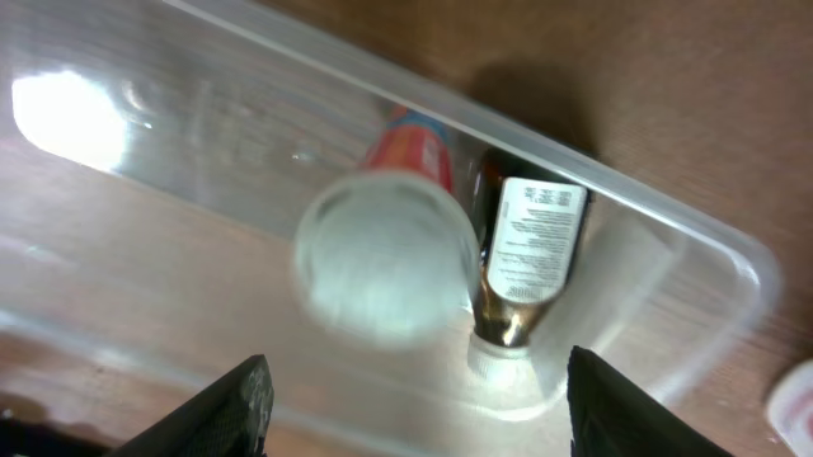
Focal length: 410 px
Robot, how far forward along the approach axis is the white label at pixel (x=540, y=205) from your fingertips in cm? Around 9.0 cm to go.
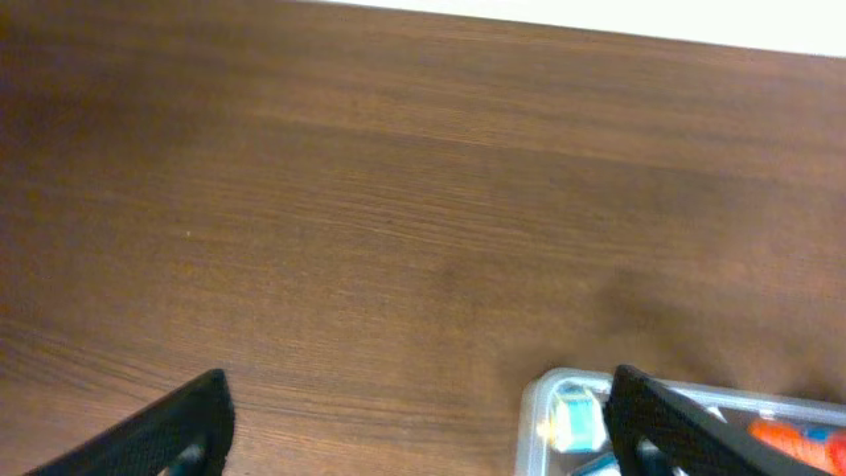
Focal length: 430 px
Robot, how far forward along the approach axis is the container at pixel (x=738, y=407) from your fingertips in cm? Around 18.3 cm to go.
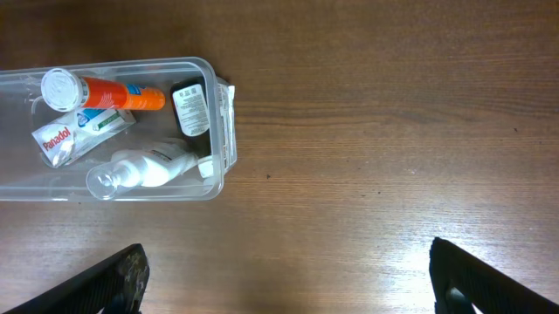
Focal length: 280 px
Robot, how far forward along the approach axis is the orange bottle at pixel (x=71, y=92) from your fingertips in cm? Around 15.4 cm to go.
